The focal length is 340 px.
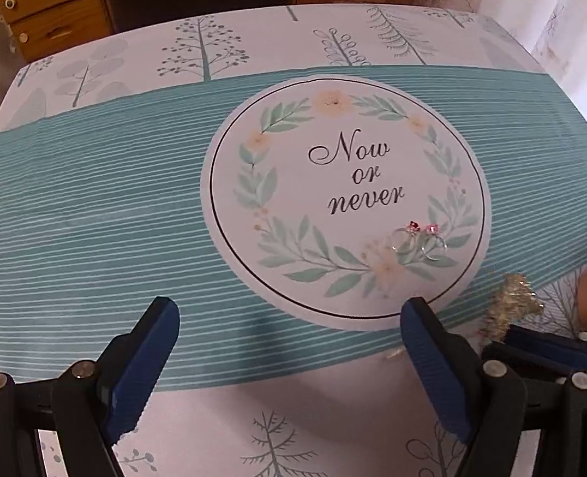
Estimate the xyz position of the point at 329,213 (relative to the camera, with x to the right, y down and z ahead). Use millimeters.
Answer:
(22, -15, 204)

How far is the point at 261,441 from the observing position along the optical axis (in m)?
0.148

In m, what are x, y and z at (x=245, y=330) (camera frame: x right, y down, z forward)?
(-0.025, 0.049, 0.172)

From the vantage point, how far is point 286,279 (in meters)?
0.185

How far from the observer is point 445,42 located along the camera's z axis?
305 mm

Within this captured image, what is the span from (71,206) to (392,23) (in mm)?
371

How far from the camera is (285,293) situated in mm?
182

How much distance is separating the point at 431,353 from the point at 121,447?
162 millimetres

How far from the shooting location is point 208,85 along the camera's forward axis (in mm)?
250

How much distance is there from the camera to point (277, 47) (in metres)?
0.275

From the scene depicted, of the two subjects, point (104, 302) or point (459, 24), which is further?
point (459, 24)

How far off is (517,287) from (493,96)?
221 millimetres

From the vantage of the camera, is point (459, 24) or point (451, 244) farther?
point (459, 24)

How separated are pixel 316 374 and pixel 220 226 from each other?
0.332ft

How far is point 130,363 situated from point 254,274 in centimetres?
10.9

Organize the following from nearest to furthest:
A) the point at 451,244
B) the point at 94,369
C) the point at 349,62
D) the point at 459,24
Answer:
1. the point at 94,369
2. the point at 451,244
3. the point at 349,62
4. the point at 459,24

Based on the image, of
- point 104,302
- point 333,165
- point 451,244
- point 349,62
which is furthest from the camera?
point 349,62

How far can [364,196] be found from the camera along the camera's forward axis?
0.210 meters

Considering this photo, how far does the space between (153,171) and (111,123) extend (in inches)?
2.75

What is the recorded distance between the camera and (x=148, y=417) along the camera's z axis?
0.148 metres

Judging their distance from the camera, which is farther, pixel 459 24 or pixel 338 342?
pixel 459 24

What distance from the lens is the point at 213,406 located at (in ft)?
0.504

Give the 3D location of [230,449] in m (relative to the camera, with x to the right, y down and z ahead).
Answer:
(-0.031, 0.108, 0.145)
